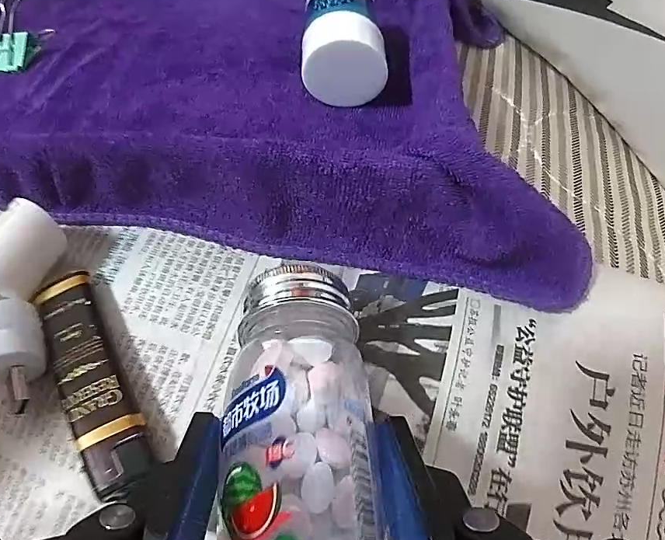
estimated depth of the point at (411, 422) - 13.0 cm
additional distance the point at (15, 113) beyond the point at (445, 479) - 11.6 cm
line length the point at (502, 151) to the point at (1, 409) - 22.0 cm
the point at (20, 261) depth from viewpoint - 13.3 cm
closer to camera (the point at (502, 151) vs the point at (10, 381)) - the point at (10, 381)
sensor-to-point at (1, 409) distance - 12.5 cm
